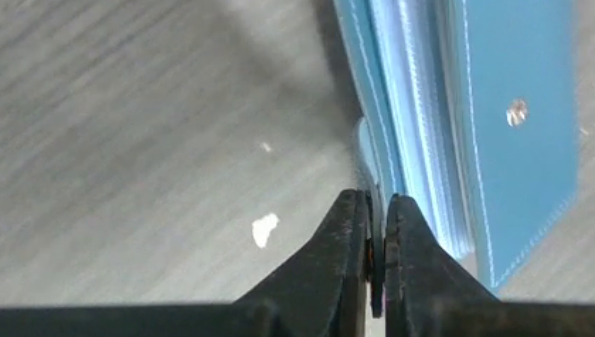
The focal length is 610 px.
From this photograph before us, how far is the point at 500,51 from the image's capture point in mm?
154

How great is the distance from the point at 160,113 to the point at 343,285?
91 mm

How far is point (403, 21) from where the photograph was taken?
147 millimetres

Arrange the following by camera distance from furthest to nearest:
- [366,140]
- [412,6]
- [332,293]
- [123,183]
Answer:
1. [366,140]
2. [123,183]
3. [412,6]
4. [332,293]

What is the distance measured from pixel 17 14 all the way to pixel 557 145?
153 millimetres

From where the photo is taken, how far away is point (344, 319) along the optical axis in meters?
0.075

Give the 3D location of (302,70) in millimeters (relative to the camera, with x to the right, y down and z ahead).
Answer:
(2, -28, 172)

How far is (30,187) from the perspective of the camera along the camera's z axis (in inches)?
6.25

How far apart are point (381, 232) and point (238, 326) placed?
0.267 feet

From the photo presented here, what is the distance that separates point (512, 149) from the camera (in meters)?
0.169

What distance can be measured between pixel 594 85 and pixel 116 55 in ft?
0.560

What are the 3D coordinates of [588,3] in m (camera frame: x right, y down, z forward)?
(0.103, -0.059, 0.203)

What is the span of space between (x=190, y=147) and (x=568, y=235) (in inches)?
6.69

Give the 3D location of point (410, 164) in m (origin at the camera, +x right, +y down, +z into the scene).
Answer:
(0.031, -0.001, 0.166)

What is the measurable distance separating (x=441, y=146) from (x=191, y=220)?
2.88 inches

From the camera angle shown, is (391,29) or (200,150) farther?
(200,150)

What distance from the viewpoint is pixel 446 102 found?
0.158m

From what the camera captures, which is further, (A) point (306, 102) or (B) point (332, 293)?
(A) point (306, 102)

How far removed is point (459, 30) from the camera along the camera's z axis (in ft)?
0.467

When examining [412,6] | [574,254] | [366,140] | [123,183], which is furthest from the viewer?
[574,254]

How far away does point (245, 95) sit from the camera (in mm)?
169

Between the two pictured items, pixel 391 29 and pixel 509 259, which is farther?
pixel 509 259

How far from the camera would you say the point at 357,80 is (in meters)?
0.163
